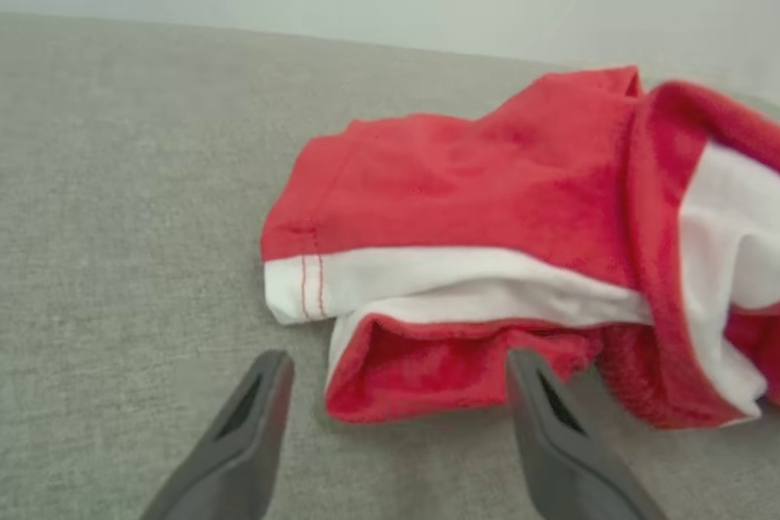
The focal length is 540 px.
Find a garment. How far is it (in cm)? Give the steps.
Location: (615, 227)
Endpoints: (622, 401), (677, 83)
Apparent size = sqrt((677 - 622)^2 + (401 - 83)^2) = 323 px
Real size ≈ 8.3 cm
Depth = focal length * real size / apparent size = 540 * 8.3 / 323 = 13.9 cm
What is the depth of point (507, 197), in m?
0.130
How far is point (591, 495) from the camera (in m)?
0.071
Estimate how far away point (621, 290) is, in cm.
12.5
